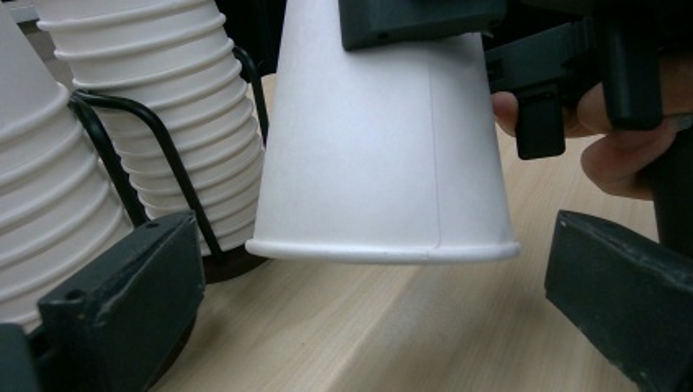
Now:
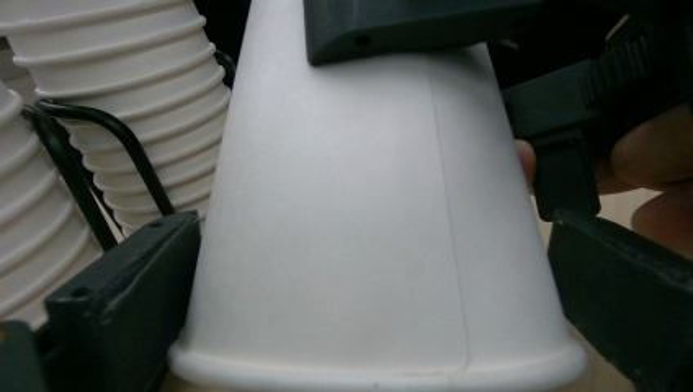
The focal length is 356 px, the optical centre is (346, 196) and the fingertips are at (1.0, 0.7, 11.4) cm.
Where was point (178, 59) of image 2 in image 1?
[202, 54]
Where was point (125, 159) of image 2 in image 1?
[152, 145]
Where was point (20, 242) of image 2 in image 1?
[69, 216]
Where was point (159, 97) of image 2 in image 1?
[184, 89]
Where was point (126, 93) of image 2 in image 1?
[155, 86]
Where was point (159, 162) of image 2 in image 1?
[183, 148]
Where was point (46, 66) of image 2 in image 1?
[85, 60]
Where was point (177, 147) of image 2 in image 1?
[200, 135]
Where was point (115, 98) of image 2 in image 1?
[145, 90]
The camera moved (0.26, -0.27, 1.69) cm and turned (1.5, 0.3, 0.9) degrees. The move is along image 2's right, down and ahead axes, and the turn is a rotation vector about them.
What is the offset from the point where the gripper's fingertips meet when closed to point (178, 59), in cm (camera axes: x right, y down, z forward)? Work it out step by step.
In image 1: (202, 54)
Lens distortion: small
Without the rotation = (202, 54) rotated by (-1.5, -0.3, -0.9) degrees = (199, 67)
Disparity in x = 199 − 178 = 21 px
Pixels from centre = 199 − 346 = -147 px
Depth = (focal length × move right − pixels from centre × move ahead) ÷ disparity = (356 × 0.26 − (-147) × 1.69) ÷ 21 = (92.56 − (-248.43)) ÷ 21 = 340.99 ÷ 21 = 16.2 cm
Right of the camera = (x − centre x) × depth ÷ focal length = (178 − 346) × 16.2 ÷ 356 = -7.6 cm
Down from the camera = (y − centre y) × depth ÷ focal length = (59 − 196) × 16.2 ÷ 356 = -6.2 cm
From the fingertips = (right, down, depth) − fingertips = (-7.6, -6.2, 16.2) − (1.0, 0.7, 11.4) = (-8.6, -6.9, 4.8) cm
Between the fingers? no
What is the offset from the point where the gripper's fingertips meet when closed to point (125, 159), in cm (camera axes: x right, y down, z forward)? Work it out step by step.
In image 1: (152, 145)
Lens distortion: small
Without the rotation = (152, 145) rotated by (-1.5, -0.3, -0.9) degrees = (150, 157)
Disparity in x = 150 − 125 = 25 px
Pixels from centre = 150 − 346 = -196 px
Depth = (focal length × move right − pixels from centre × move ahead) ÷ disparity = (356 × 0.26 − (-196) × 1.69) ÷ 25 = (92.56 − (-331.24)) ÷ 25 = 423.8 ÷ 25 = 17.0 cm
Right of the camera ≈ -10.7 cm
Down from the camera ≈ -1.8 cm
From the fingertips = (right, down, depth) − fingertips = (-10.7, -1.8, 17.0) − (1.0, 0.7, 11.4) = (-11.7, -2.5, 5.6) cm
Between the fingers? no
